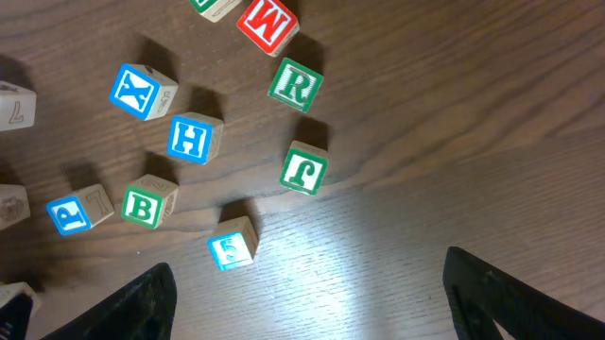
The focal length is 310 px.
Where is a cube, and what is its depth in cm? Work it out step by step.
Pixel: (233, 239)
Edges: (210, 250), (258, 237)
Size in the image = sqrt((258 - 210)^2 + (250 - 237)^2) = 50 px
Physical size: about 4.1 cm
Depth = focal length * physical size / size in the image = 310 * 4.1 / 50 = 25.4 cm
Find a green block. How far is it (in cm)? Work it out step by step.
Pixel: (297, 81)
Edges: (276, 76), (315, 95)
Size in the image = sqrt((315 - 276)^2 + (95 - 76)^2) = 43 px
Physical size: about 3.0 cm
Depth = focal length * physical size / size in the image = 310 * 3.0 / 43 = 21.6 cm
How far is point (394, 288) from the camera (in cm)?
28.5
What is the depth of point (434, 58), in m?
0.230
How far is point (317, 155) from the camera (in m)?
0.227
